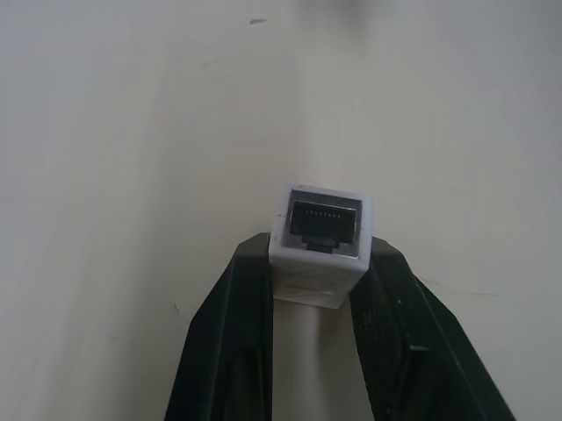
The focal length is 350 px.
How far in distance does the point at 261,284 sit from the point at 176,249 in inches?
1.62

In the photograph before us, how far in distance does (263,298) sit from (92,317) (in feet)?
0.183

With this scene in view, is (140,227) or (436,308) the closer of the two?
(436,308)

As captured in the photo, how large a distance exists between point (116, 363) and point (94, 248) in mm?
34

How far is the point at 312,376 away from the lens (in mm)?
86

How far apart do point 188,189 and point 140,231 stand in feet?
0.064

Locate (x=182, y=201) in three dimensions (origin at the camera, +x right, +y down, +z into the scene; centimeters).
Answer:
(-3.1, -0.3, 10.8)

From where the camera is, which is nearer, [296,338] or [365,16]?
[296,338]

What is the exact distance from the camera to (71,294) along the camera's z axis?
96mm

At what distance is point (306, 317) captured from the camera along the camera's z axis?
3.64 inches

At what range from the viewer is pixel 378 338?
0.069m

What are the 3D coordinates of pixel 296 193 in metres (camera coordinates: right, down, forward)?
(0.004, -0.004, 0.080)

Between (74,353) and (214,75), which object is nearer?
(74,353)

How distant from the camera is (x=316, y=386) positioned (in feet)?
0.279

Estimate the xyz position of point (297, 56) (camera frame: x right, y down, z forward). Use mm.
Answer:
(6, -61, 136)

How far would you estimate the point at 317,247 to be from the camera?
0.074 m

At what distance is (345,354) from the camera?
8.8cm

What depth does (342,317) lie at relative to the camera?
0.302ft

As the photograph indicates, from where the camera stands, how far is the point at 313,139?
12.0 cm

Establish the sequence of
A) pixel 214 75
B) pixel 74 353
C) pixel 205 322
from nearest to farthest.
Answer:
pixel 205 322
pixel 74 353
pixel 214 75

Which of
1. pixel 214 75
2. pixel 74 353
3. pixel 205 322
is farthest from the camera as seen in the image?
pixel 214 75

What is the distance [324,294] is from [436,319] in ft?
0.098

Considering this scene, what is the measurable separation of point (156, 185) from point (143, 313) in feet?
0.131
